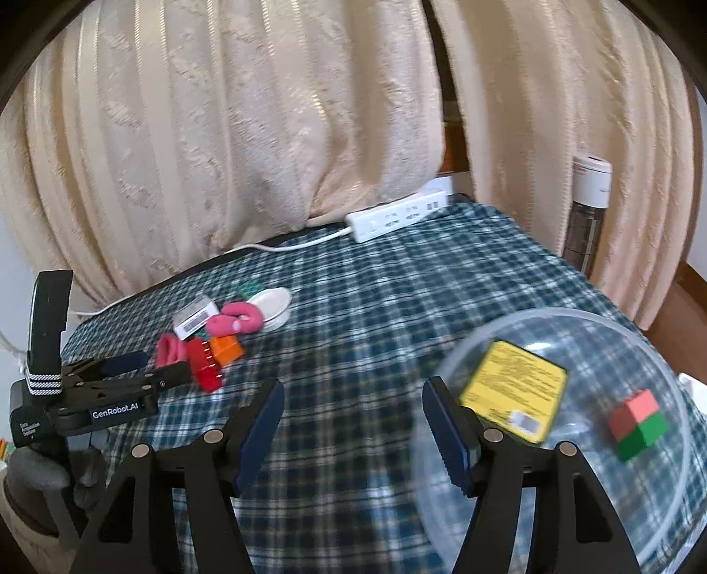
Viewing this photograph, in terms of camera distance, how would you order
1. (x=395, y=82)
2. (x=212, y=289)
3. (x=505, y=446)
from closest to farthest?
1. (x=505, y=446)
2. (x=395, y=82)
3. (x=212, y=289)

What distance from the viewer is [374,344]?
252 millimetres

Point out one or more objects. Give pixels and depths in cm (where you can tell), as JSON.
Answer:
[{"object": "white power strip", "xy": [398, 217], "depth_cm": 42.6}, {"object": "tall white-capped bottle", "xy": [590, 208]}, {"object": "red-and-green block", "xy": [639, 422]}, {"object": "yellow packet", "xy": [515, 389], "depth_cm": 14.5}, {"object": "clear bowl", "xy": [575, 318]}]

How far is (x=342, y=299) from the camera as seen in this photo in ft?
1.058

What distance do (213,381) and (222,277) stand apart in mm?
268

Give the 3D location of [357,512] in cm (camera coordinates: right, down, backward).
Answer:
(0.2, 13.0, -14.1)

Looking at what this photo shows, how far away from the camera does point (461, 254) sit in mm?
340

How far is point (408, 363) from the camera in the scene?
0.227m

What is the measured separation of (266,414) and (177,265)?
1.974 feet

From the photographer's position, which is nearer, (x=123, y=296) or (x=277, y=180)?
(x=277, y=180)

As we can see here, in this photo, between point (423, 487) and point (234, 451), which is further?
point (423, 487)

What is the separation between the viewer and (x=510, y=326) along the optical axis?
192 mm

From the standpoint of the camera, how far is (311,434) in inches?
7.70

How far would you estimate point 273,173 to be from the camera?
0.379 m

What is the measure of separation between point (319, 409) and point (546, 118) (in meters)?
0.545

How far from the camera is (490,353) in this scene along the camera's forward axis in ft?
0.552

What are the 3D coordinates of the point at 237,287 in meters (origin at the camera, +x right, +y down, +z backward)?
(-0.189, -0.038, -0.409)

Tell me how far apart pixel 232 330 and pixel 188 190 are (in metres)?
0.362
